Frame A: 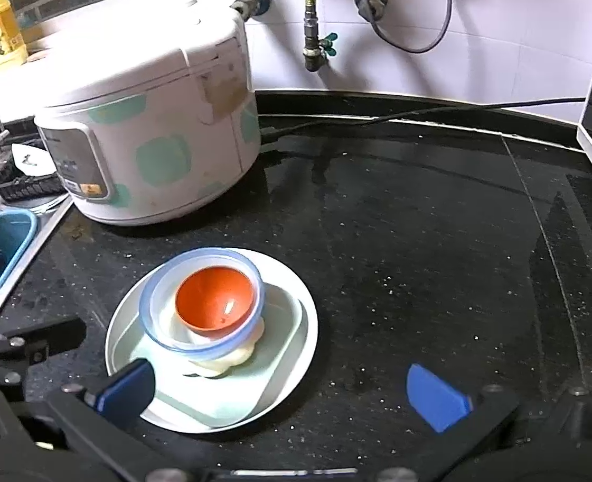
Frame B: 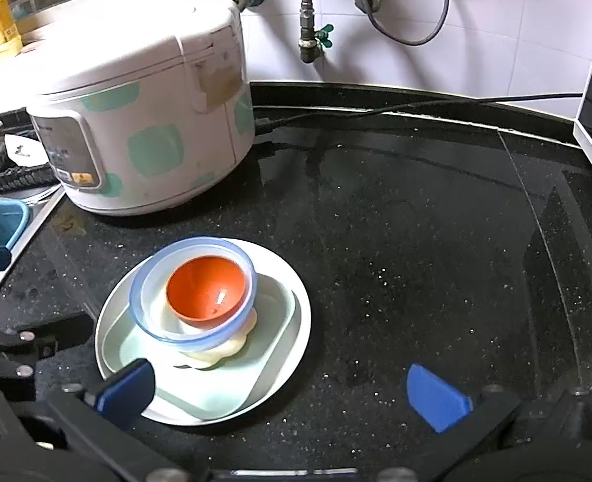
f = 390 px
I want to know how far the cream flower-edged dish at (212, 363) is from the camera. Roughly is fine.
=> 30 centimetres
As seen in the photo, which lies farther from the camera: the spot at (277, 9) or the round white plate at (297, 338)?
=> the spot at (277, 9)
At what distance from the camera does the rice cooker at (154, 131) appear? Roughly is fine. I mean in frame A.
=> 36 centimetres
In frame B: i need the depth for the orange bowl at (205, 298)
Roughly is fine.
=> 32 centimetres
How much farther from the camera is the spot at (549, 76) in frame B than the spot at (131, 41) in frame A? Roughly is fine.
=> 18 centimetres
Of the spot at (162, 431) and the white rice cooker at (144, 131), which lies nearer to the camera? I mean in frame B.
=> the spot at (162, 431)
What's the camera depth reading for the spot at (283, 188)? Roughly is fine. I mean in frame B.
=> 47 centimetres
